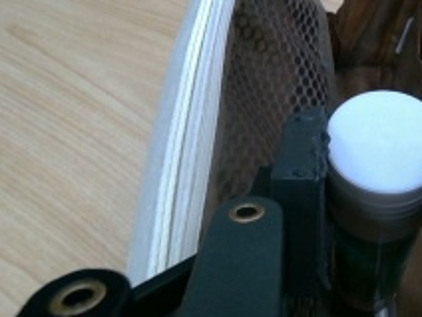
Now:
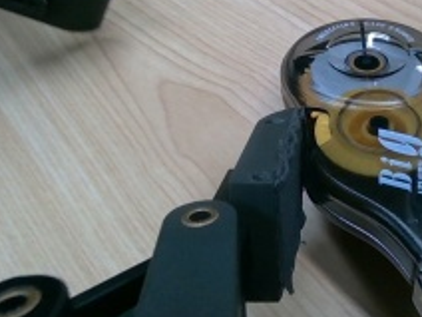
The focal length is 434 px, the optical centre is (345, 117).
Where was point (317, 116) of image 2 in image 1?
moved
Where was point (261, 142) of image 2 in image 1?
on the gripper
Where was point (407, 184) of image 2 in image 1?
out of view
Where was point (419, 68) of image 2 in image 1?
out of view
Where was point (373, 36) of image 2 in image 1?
out of view
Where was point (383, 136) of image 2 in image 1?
out of view
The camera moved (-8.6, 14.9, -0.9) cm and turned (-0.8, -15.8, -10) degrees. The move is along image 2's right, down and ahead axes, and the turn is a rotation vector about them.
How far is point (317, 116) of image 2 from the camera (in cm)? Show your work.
Same point in image 1: it moved, so can't triangulate
Depth by eye: about 9.7 cm
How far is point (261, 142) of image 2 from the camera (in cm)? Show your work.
Same point in image 1: it moves with the camera, so can't triangulate
Depth by eye: about 8.2 cm
